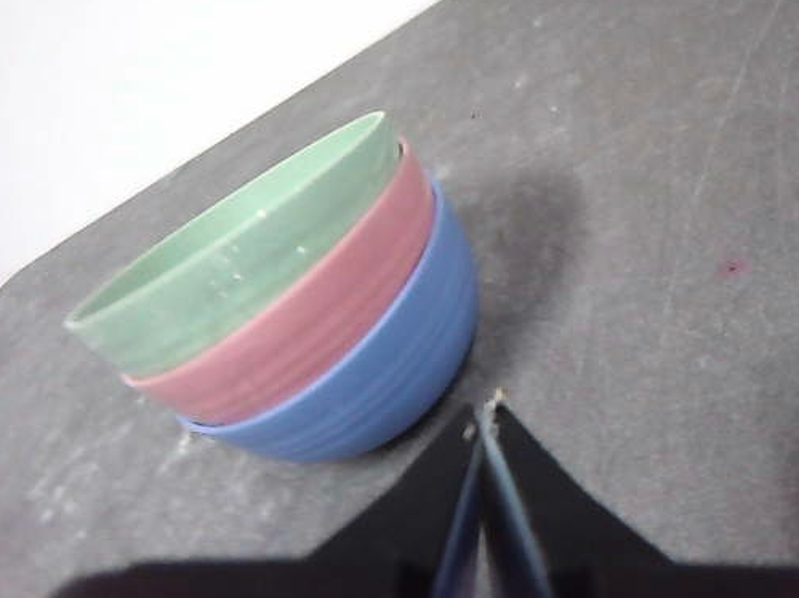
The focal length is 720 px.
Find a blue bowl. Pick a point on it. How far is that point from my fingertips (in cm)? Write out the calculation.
Where the fingertips would meet: at (482, 421), depth: about 13.4 cm
Blue bowl: at (367, 382), depth: about 26.2 cm
Ahead = object depth - fingertip depth = 26.2 - 13.4 = 12.8 cm
Right of the fingertips: about -4.2 cm
Down from the fingertips: about 1.1 cm
Distance = sqrt(ahead^2 + right^2 + down^2) = sqrt(12.8^2 + (-4.2)^2 + 1.1^2) = 13.5 cm
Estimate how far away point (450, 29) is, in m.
0.658
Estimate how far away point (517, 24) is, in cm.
57.3
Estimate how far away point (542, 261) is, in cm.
35.1
